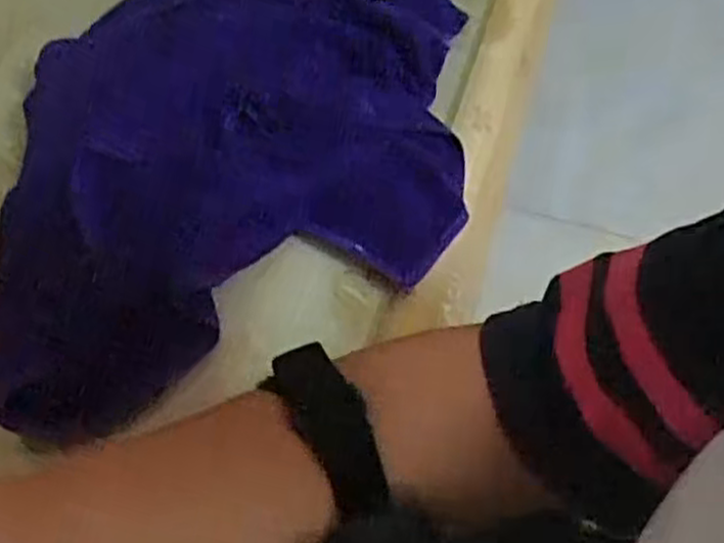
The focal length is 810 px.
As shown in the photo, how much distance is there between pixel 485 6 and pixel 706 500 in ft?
1.115

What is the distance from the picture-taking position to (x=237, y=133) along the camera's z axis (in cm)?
40.5

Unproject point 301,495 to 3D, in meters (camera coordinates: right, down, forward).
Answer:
(-0.022, 0.080, 0.290)

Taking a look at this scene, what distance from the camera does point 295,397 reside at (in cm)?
30.9

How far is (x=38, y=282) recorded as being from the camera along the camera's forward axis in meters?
0.375

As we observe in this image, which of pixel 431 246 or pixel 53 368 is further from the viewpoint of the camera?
pixel 431 246

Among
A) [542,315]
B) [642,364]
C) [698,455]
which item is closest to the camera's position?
[698,455]

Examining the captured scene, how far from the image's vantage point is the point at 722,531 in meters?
0.234

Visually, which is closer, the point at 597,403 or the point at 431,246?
the point at 597,403

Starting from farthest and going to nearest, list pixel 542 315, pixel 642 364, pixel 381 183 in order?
pixel 381 183 → pixel 542 315 → pixel 642 364

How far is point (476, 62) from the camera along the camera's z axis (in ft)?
1.575

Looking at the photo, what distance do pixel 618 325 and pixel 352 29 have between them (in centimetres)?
22.7

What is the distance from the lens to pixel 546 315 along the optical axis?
33.7 centimetres

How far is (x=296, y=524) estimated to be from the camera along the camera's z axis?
0.291 metres

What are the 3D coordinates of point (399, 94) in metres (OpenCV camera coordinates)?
(0.020, -0.096, 0.441)

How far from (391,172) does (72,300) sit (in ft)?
0.563

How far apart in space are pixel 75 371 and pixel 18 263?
6.2 centimetres

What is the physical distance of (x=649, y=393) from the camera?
0.284m

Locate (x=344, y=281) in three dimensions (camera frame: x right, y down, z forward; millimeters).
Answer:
(-9, 5, 404)

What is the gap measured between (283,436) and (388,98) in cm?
21.0

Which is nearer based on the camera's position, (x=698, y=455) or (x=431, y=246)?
(x=698, y=455)

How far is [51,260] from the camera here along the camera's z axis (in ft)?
1.248

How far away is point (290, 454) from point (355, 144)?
183 millimetres
